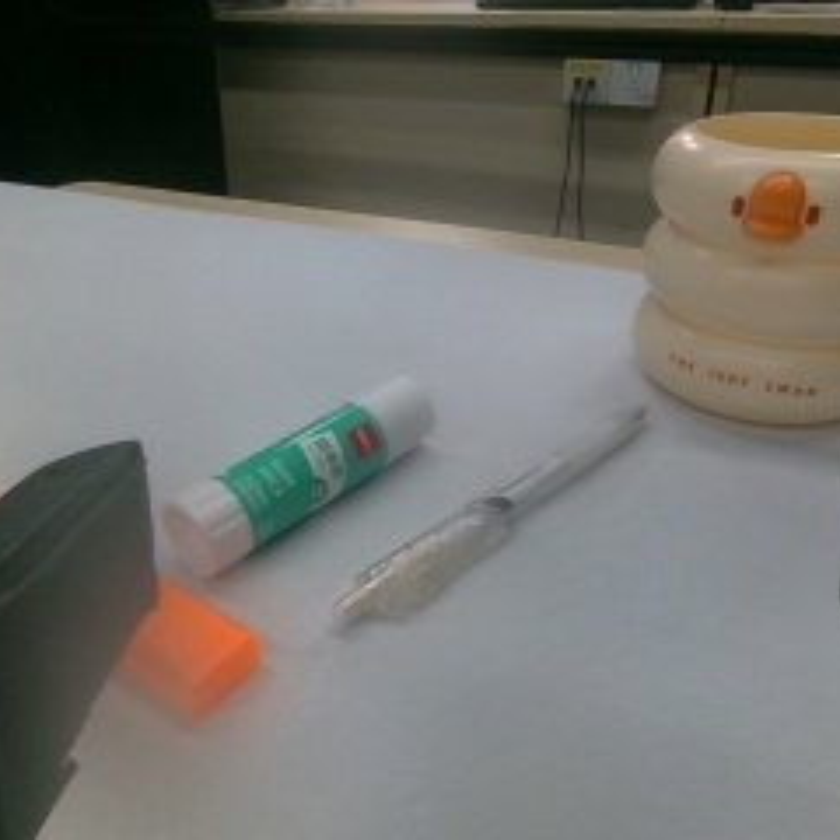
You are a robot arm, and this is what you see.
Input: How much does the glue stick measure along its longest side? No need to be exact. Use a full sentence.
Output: The maximum extent of the glue stick is roughly 4 inches.
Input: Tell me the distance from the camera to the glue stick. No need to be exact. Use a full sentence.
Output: The distance between the lens and the glue stick is 8 inches.
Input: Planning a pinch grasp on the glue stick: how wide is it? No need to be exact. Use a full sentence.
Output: In reality, the glue stick is 1 inch wide.
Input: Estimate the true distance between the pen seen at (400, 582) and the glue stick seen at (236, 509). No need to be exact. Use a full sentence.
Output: The pen seen at (400, 582) and the glue stick seen at (236, 509) sit about 2 inches from each other.
